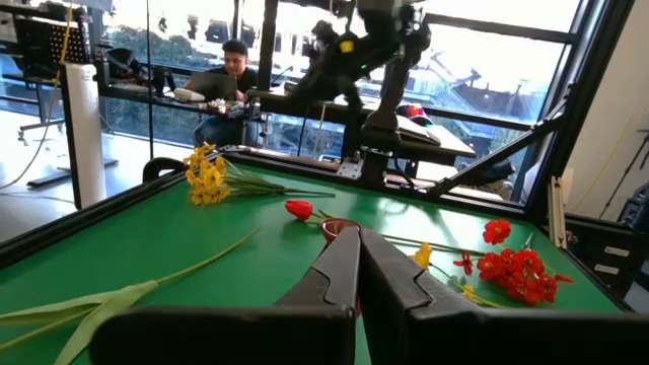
Operator: When you look at this picture and think about how far things are from the camera, which would you say is nearer, the person at [233, 71] or the point at [560, 142]?
Robot: The point at [560, 142] sits closer.
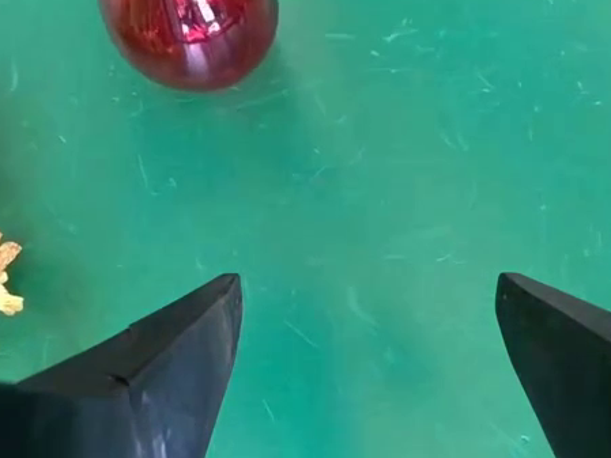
Operator: When you look at this picture and think about how far things are from the camera, which would you say is nearer, the red vase at [191, 30] or the point at [527, 11]?
Robot: The red vase at [191, 30] sits closer.
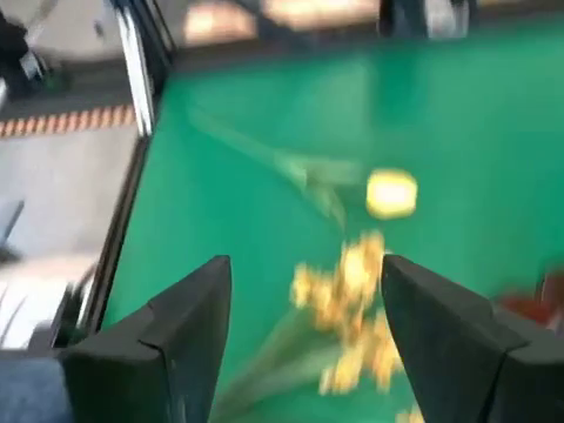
Operator: When you look at this picture and think about how far things are from the camera, which would you say is nearer, the yellow spray at [349, 293] or the point at [46, 115]?
Robot: The yellow spray at [349, 293] sits closer.
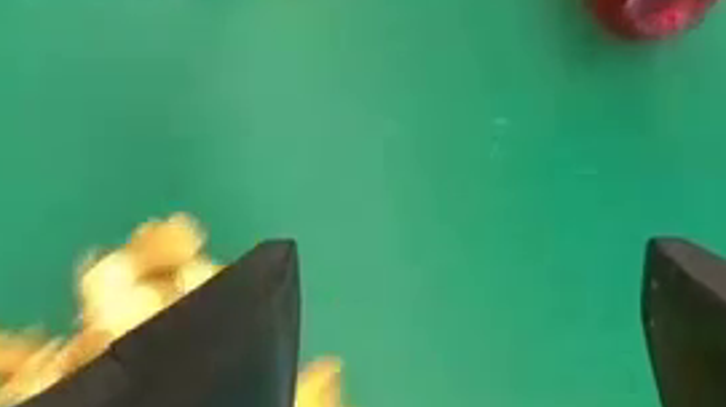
Operator: When you look at this picture and think about how far things are from the camera, which would you say is nearer, the point at [470, 328] or the point at [475, 78]?
Robot: The point at [470, 328] sits closer.
